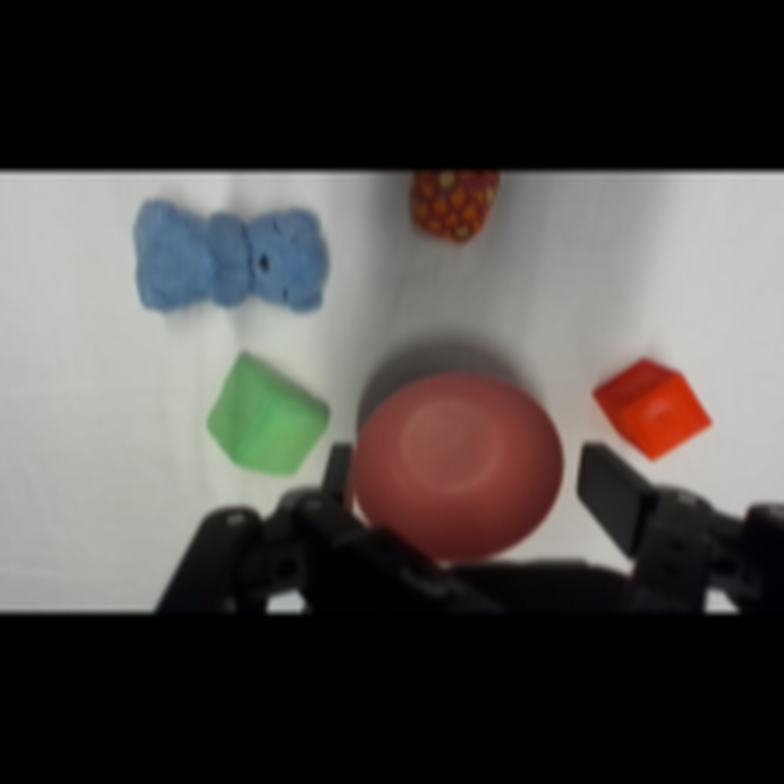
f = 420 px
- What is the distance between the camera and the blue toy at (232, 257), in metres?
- 0.309 metres
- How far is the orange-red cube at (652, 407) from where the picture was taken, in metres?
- 0.346 metres
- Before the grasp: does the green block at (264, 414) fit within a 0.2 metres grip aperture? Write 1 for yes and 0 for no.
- 1
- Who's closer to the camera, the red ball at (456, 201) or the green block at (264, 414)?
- the red ball
